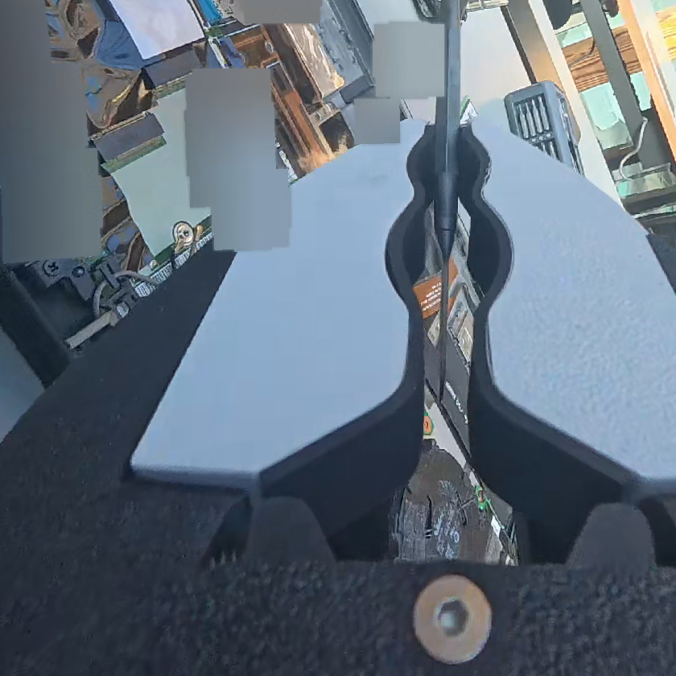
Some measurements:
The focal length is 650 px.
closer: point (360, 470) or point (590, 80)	Point (360, 470).
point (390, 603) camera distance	2.3 inches.
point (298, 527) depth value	2.6 inches.
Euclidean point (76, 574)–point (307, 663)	0.9 inches.
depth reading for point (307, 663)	2.2 inches.
